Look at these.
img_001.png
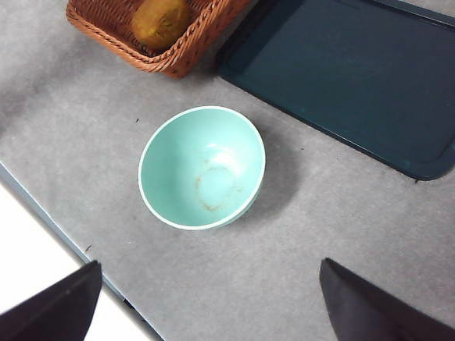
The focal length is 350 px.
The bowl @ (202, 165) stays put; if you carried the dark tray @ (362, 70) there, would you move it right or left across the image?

left

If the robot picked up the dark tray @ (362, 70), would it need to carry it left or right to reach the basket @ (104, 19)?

left

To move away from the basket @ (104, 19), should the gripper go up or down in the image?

down

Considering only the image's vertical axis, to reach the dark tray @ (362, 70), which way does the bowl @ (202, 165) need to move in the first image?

up

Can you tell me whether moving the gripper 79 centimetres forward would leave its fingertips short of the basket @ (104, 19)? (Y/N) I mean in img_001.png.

N

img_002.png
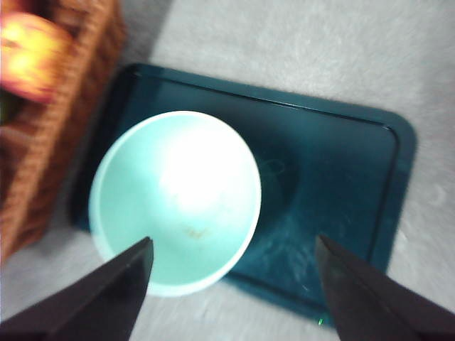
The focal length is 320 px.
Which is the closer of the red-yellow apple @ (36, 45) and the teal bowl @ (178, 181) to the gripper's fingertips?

teal bowl

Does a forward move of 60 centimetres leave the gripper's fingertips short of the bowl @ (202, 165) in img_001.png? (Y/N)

N

